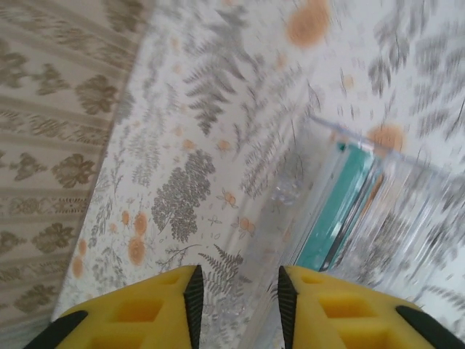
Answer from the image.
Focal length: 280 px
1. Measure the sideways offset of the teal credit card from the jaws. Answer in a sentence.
Relative to the jaws, the side-to-side position of the teal credit card is 0.061 m to the right.
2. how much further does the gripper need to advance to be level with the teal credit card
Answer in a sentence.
Depth-wise, along the approach, the teal credit card lies in front of the fingers by 0.069 m.
